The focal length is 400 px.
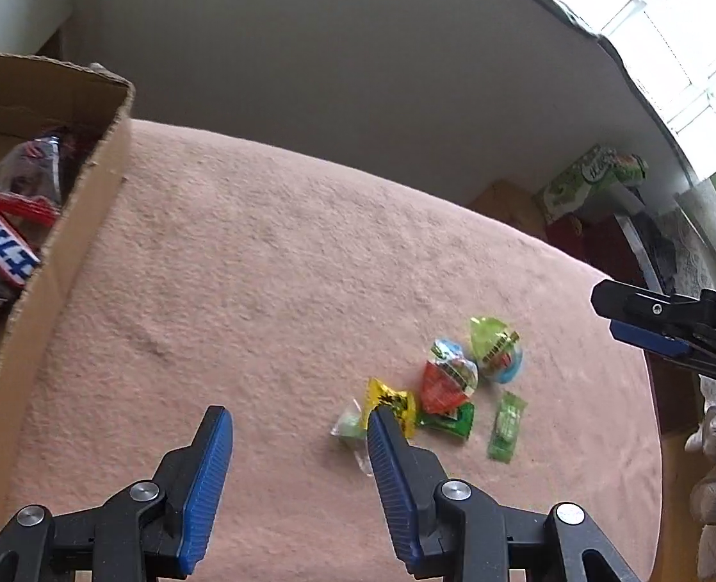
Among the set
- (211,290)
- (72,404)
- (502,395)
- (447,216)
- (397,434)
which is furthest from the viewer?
(447,216)

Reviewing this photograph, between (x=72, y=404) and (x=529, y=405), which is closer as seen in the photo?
(x=72, y=404)

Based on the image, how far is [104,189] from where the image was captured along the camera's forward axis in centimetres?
16.0

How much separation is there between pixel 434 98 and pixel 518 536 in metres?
0.759

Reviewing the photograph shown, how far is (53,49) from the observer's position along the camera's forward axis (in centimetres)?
42.6

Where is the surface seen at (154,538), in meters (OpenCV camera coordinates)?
(-0.039, 0.049, 0.059)

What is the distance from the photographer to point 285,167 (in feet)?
0.840

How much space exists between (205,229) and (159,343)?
71 millimetres

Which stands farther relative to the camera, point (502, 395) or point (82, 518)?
point (502, 395)

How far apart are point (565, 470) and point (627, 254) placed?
2.213 feet

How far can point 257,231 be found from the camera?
0.737 feet

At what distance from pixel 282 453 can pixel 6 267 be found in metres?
0.161

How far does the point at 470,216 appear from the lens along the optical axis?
1.099ft

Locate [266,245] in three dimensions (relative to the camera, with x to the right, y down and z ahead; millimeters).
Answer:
(-53, -27, 224)

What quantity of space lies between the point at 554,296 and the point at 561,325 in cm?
2.9

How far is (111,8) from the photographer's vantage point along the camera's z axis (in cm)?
41.9

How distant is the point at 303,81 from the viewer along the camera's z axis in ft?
2.079

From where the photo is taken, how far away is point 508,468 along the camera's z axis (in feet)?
0.801

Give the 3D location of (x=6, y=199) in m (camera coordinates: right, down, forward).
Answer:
(-0.161, -0.047, 0.126)

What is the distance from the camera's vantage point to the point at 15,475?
11.0cm

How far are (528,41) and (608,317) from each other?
2.061ft

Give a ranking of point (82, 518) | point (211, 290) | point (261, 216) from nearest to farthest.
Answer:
point (82, 518) → point (211, 290) → point (261, 216)

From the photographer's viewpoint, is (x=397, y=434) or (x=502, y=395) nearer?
(x=397, y=434)
